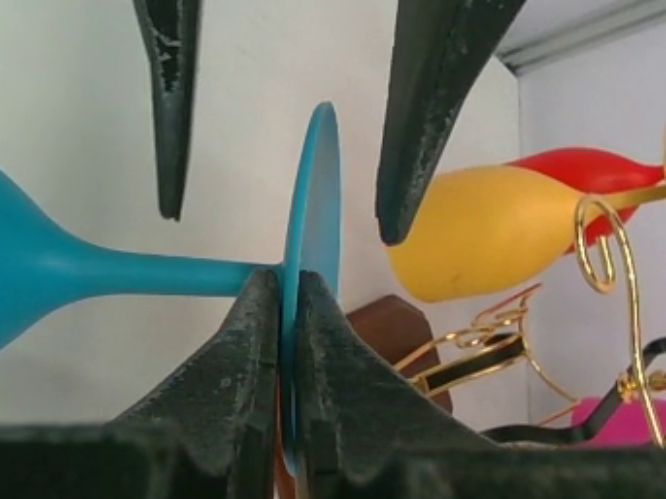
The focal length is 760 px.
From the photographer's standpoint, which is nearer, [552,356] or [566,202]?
[566,202]

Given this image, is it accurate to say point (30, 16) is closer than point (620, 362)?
Yes

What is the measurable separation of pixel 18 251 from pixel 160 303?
0.308m

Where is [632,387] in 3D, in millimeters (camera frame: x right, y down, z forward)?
(171, 78, 448)

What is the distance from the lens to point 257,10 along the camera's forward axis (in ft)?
1.916

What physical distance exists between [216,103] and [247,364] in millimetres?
451

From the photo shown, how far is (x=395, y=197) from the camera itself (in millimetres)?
163

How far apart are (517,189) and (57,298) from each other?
32.3 cm

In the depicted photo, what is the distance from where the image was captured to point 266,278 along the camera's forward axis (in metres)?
0.138

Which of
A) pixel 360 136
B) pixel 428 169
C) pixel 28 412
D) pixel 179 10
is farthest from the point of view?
pixel 360 136

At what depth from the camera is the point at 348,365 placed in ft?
0.323

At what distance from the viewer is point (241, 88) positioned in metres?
0.551

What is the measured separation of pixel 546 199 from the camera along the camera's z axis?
0.429m

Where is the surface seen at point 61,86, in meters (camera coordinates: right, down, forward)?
(-0.158, -0.095, 0.429)

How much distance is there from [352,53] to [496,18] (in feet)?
1.823

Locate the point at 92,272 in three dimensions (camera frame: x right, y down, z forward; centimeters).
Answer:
(-5.0, 0.5, 15.6)

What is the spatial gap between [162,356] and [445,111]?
335 mm

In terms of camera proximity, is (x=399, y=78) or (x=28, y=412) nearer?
(x=399, y=78)

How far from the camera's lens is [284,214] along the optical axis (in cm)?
56.2

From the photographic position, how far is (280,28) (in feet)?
1.975

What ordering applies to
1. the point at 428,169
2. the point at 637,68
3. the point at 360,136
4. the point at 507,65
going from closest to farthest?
the point at 428,169, the point at 360,136, the point at 637,68, the point at 507,65

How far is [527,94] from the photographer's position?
98.8 cm

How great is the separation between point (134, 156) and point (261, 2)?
198 mm
